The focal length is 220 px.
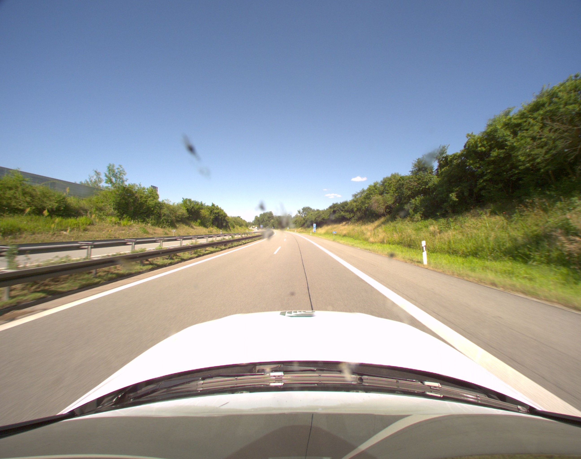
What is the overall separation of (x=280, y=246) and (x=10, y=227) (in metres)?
22.4

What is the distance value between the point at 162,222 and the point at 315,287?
43.5 meters

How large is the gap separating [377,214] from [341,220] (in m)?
25.5

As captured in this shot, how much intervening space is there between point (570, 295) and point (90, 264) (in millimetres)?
12243

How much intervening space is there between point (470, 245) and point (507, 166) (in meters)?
6.07

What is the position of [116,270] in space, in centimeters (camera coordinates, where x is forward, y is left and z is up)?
(770, 631, -147)

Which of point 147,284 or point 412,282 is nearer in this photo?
point 412,282

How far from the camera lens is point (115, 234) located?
28059 mm

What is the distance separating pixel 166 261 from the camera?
10.3 meters

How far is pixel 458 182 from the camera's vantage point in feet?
56.2

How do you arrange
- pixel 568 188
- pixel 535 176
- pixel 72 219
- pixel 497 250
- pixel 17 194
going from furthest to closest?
pixel 72 219
pixel 17 194
pixel 535 176
pixel 568 188
pixel 497 250

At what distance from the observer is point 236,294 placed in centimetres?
519

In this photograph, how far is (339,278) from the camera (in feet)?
22.2

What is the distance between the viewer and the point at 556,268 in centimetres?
728

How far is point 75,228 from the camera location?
23475 millimetres

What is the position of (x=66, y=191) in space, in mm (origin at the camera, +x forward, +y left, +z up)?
(27754, 29063, 4578)

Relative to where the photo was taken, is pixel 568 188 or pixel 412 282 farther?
pixel 568 188

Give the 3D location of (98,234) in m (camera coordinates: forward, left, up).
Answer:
(25.37, 22.83, -0.79)

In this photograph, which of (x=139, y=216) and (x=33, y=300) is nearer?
(x=33, y=300)

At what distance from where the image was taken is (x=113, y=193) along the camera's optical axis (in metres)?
32.9

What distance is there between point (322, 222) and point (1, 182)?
6665 centimetres

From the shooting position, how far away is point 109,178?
30.1 metres

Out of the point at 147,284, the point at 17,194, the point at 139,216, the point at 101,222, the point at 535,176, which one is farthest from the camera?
the point at 139,216
